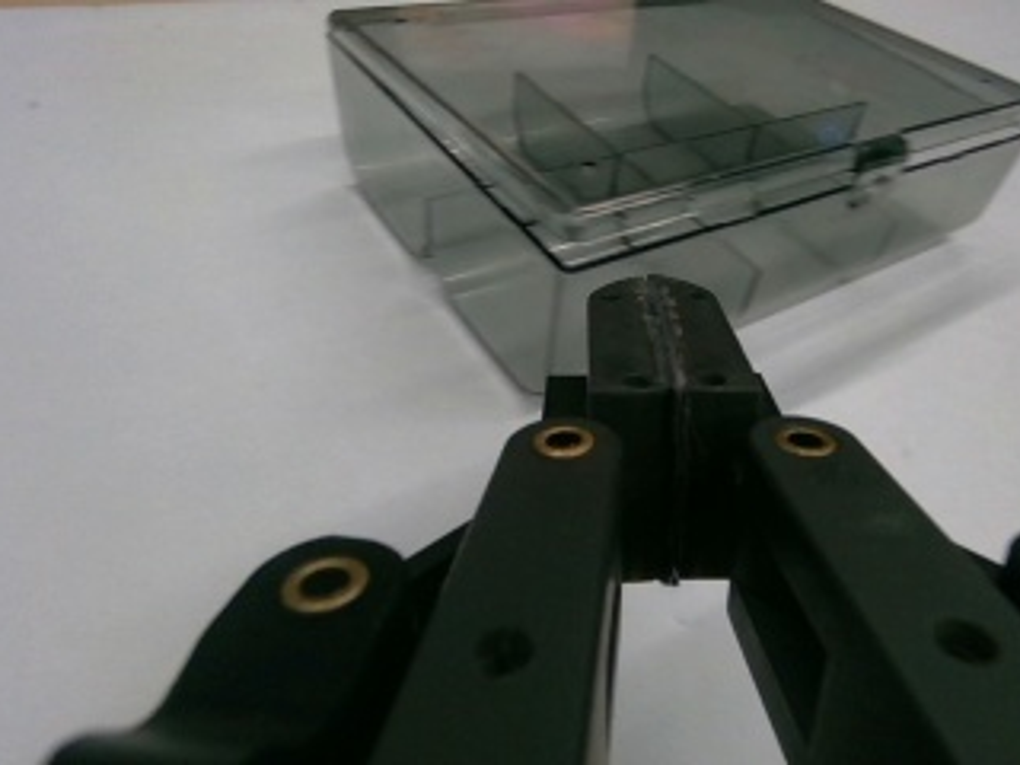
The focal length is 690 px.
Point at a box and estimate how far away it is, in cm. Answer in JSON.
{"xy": [747, 148], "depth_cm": 16.7}
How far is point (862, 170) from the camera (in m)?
0.175
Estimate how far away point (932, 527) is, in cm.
6.3
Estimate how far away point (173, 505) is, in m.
0.132
